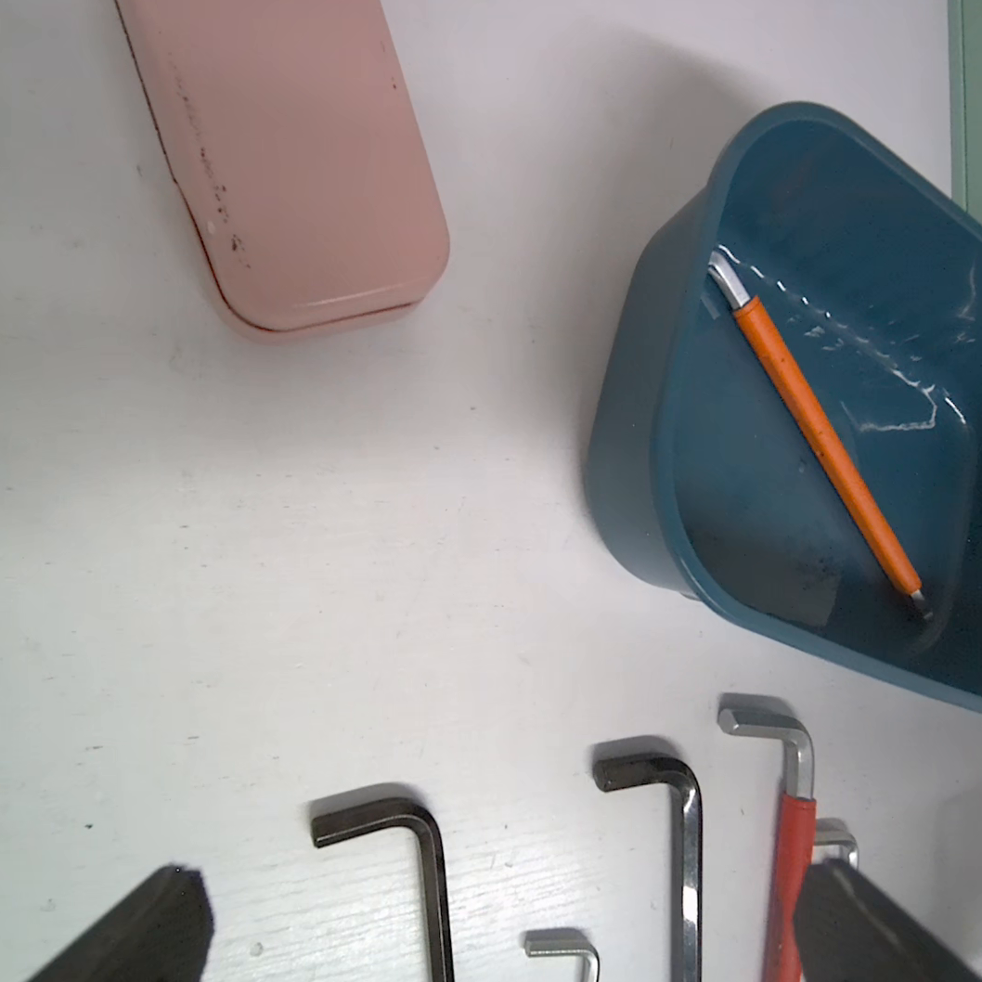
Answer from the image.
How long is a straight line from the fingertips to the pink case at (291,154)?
18.3 centimetres
